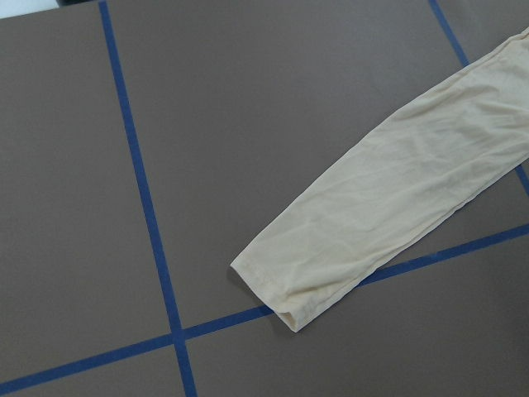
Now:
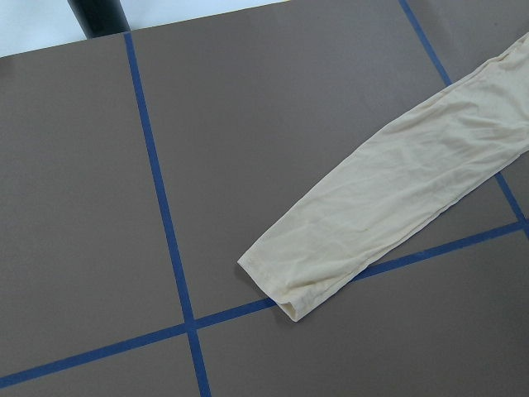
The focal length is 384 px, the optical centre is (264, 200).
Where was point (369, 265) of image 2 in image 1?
[377, 268]
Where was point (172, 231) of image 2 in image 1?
[157, 229]
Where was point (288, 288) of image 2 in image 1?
[287, 294]
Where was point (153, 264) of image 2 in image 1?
[135, 267]
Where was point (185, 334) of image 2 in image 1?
[172, 345]
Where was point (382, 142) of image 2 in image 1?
[392, 130]
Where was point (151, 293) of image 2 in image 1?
[134, 300]
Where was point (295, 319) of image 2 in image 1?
[295, 330]
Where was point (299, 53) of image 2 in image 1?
[301, 26]
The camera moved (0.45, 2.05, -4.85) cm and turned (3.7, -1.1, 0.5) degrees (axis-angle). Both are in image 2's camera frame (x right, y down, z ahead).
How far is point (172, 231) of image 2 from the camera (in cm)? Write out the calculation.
Match in image 1: (157, 229)
Lens distortion: small
With the camera's turn undone = (157, 229) rotated by (-3.7, 1.1, -0.5) degrees = (165, 255)
Shift in y = 255 - 231 = 24 px
Pixels from centre = 255 - 200 = 55 px
Depth = (focal length · move down - pixels from centre · move ahead) / shift = (384 · 2.05 - 55 · (-4.85)) / 24 = (787.2 - (-266.75)) / 24 = 1053.95 / 24 = 43.9 cm
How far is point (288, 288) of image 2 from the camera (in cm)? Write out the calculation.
Match in image 1: (287, 294)
Lens distortion: small
With the camera's turn undone = (287, 294) rotated by (-3.7, 1.1, -0.5) degrees = (296, 321)
Shift in y = 321 - 288 = 33 px
Pixels from centre = 321 - 200 = 121 px
Depth = (focal length · move down - pixels from centre · move ahead) / shift = (384 · 2.05 - 121 · (-4.85)) / 33 = (787.2 - (-586.85)) / 33 = 1374.05 / 33 = 41.6 cm
